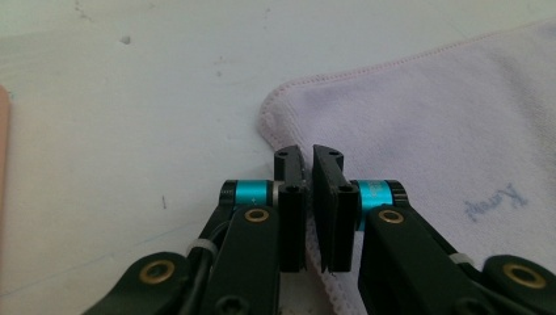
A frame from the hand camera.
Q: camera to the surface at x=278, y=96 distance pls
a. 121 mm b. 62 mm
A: a.
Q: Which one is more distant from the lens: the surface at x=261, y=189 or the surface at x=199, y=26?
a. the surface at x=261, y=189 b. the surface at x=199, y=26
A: b.
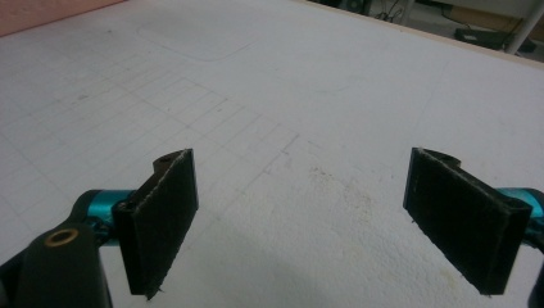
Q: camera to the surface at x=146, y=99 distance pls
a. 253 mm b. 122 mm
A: a.
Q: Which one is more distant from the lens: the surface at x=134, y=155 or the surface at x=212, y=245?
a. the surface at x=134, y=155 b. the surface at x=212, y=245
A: a.
